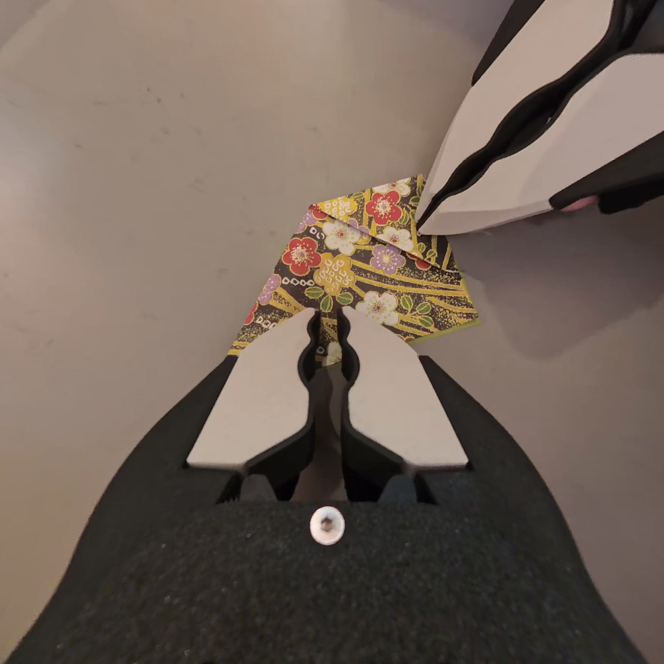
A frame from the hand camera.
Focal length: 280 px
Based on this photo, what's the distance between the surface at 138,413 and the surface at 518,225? 22.4 centimeters
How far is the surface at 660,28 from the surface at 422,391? 14.0 centimeters
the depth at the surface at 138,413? 14.4 centimeters
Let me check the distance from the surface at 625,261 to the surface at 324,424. 17.7 centimeters
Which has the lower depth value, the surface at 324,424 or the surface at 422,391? the surface at 422,391
